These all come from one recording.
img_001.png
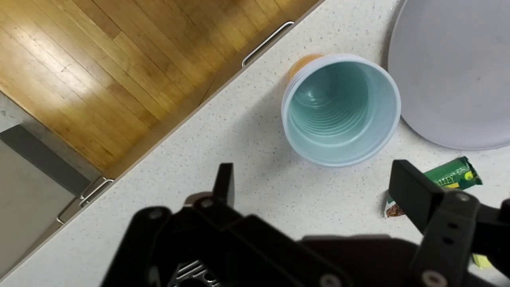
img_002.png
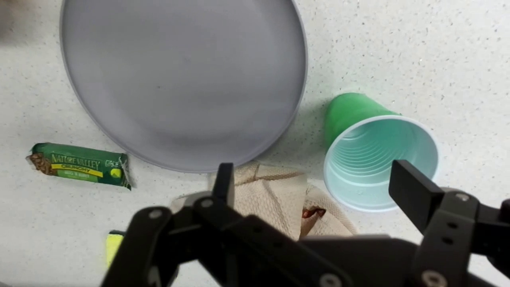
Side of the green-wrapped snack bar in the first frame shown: right.
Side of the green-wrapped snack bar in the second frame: left.
